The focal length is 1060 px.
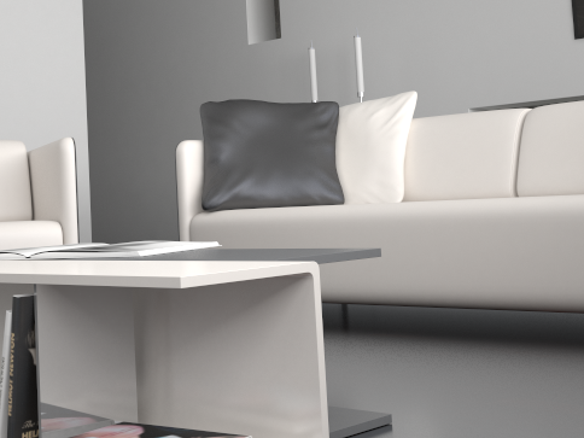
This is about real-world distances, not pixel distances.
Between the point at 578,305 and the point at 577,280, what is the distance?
0.07 metres

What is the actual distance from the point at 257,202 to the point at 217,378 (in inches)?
88.3

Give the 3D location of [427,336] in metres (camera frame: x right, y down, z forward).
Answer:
(0.39, 0.33, 3.16)

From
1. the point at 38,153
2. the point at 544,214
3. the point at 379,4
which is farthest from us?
the point at 379,4

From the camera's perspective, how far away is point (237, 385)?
178cm

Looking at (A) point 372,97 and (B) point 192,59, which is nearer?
(A) point 372,97

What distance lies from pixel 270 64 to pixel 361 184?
3181 mm

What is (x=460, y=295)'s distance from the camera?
3304 millimetres

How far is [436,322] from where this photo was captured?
3.47 metres

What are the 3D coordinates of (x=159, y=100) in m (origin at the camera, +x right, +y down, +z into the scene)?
(-0.99, -0.89, 7.90)

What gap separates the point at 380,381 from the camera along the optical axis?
7.97 ft

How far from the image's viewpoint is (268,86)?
713 centimetres

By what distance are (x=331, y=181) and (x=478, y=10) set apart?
2.37 meters

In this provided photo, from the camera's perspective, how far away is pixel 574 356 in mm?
2685

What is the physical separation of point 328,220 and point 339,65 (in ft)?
10.6

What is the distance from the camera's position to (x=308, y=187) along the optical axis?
13.2 ft

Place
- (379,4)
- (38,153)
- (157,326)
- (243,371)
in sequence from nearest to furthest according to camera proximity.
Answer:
(243,371), (157,326), (38,153), (379,4)

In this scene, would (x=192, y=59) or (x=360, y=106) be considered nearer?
(x=360, y=106)

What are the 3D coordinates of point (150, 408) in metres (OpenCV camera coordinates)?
(-0.25, 0.34, 1.92)

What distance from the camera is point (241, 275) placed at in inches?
60.7

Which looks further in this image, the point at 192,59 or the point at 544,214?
the point at 192,59

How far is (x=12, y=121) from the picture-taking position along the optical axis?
5.83 metres

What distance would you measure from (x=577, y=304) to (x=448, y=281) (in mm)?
406
